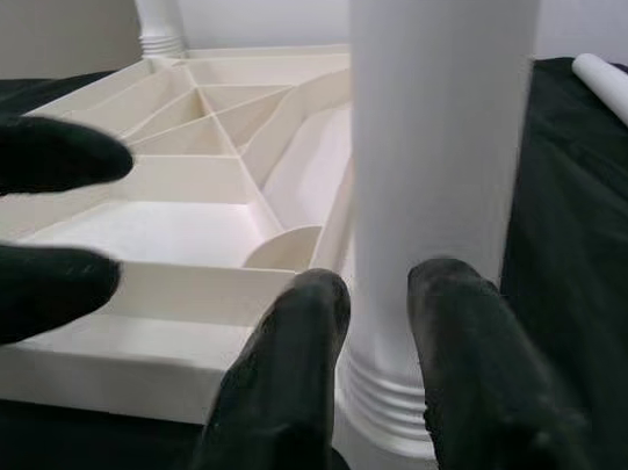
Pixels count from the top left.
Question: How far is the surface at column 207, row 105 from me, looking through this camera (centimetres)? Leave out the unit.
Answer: 42.7

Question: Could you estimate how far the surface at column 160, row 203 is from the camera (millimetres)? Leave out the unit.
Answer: 299

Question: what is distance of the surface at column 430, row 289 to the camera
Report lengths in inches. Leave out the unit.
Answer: 3.5

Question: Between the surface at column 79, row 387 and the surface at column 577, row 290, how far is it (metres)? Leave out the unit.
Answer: 0.209

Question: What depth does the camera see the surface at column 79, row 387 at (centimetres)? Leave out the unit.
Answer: 17.1

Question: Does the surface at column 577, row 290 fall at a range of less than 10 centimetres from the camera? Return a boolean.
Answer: false

